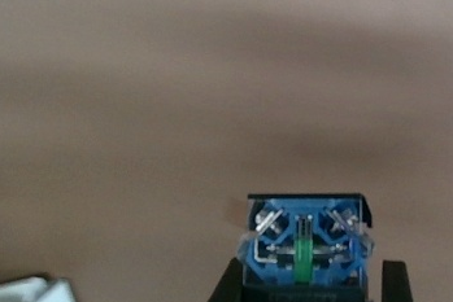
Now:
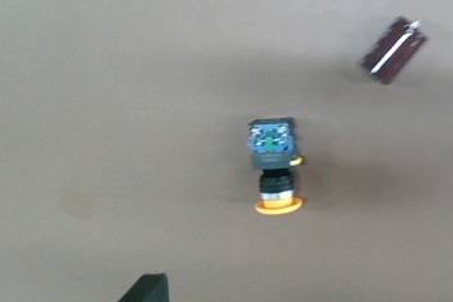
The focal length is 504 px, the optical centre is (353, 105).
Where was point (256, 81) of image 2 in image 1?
out of view
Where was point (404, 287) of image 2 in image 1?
out of view
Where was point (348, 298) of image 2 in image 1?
out of view
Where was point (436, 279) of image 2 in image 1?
out of view
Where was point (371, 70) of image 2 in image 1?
out of view
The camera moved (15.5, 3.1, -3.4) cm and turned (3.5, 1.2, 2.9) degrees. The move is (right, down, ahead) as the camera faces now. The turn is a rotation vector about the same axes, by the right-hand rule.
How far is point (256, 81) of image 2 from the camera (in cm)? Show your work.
In image 1: out of view, so can't triangulate
Depth by eye ~ 43.4 cm
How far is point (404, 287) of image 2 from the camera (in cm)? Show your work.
In image 1: out of view, so can't triangulate
Depth by eye ~ 46.1 cm
